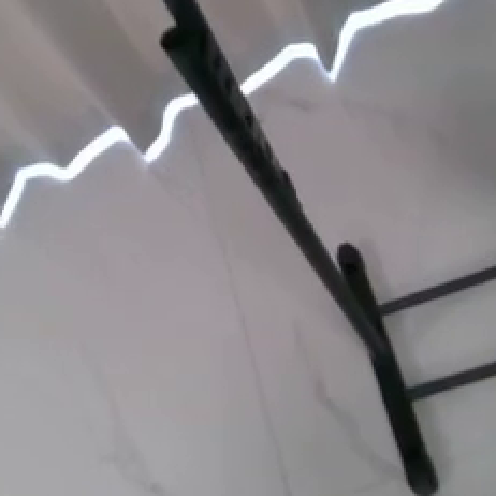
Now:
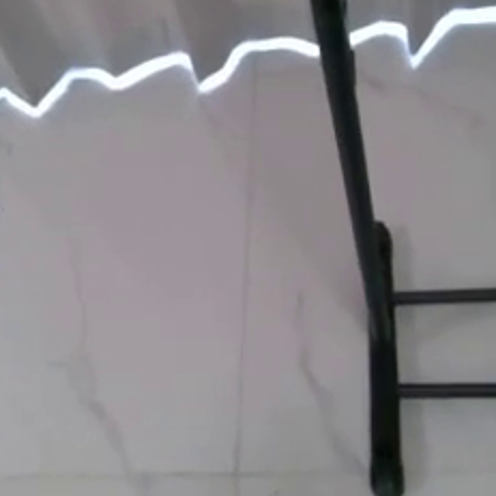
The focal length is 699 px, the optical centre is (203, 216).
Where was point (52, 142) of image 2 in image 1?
[21, 243]
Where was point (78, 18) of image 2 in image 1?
[12, 125]
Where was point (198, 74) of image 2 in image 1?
[139, 144]
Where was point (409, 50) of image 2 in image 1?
[322, 65]
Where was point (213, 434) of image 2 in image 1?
[262, 481]
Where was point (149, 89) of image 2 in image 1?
[98, 171]
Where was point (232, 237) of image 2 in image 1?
[220, 291]
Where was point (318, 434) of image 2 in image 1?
[352, 453]
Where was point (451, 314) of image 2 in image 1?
[432, 309]
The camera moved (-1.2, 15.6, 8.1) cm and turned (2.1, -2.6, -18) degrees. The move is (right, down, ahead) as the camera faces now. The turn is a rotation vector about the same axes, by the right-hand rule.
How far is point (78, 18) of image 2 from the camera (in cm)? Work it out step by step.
Same point in image 1: (12, 125)
Lens distortion: small
Corrected for the turn = (12, 125) rotated by (-2.1, 2.6, 18) degrees = (79, 103)
Disparity in y = 103 - 18 = 85 px
Pixels from centre = 103 - 216 = -113 px
Depth = (focal length * move down - pixels from centre * move ahead) / disparity = (699 * 15.6 - (-113) * 8.1) / 85 = (10904.4 - (-915.3)) / 85 = 11819.7 / 85 = 139.1 cm
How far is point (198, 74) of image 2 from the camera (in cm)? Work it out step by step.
Same point in image 1: (139, 144)
Lens distortion: small
Corrected for the turn = (139, 144) rotated by (-2.1, 2.6, 18) degrees = (192, 158)
Disparity in y = 158 - 74 = 84 px
Pixels from centre = 158 - 216 = -58 px
Depth = (focal length * move down - pixels from centre * move ahead) / disparity = (699 * 15.6 - (-58) * 8.1) / 84 = (10904.4 - (-469.8)) / 84 = 11374.2 / 84 = 135.4 cm
